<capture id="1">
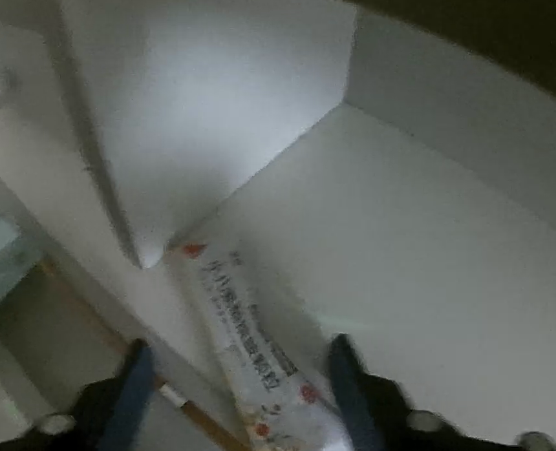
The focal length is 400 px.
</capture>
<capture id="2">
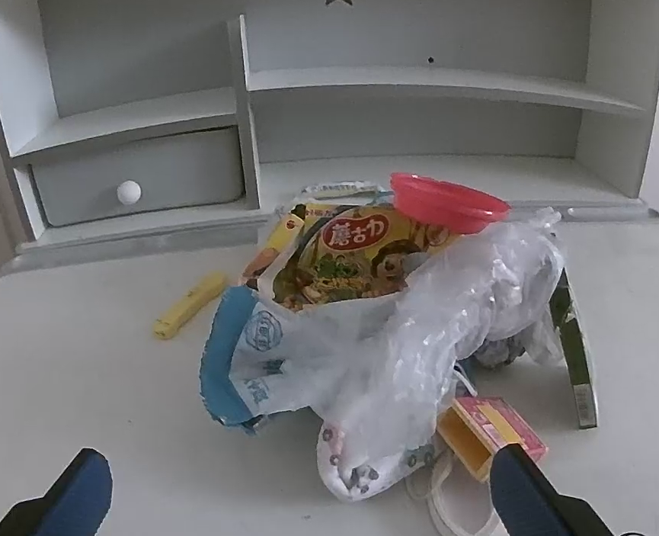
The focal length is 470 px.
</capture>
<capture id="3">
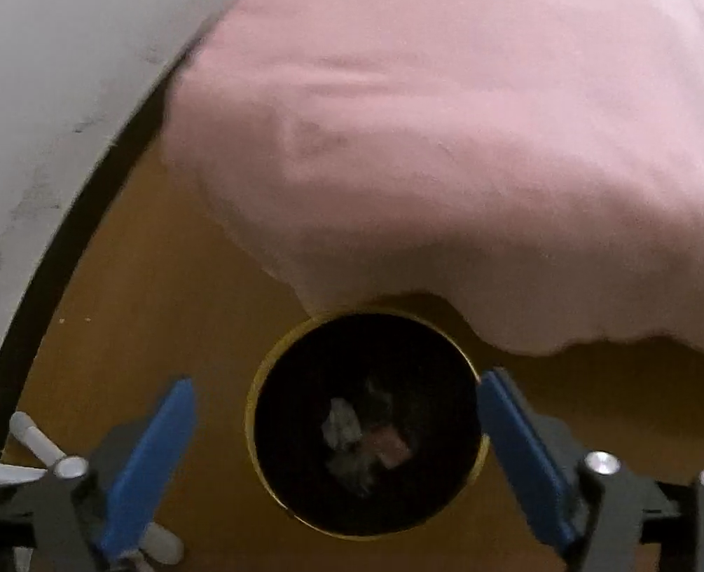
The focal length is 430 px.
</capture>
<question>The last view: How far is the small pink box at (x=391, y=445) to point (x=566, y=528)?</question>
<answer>21.6 inches</answer>
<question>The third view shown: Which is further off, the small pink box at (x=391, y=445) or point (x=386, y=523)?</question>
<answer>The small pink box at (x=391, y=445) is further.</answer>
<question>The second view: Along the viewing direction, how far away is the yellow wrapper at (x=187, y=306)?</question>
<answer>That's 12.2 inches.</answer>
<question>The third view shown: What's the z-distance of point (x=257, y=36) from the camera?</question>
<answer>About 15.9 inches from the camera.</answer>
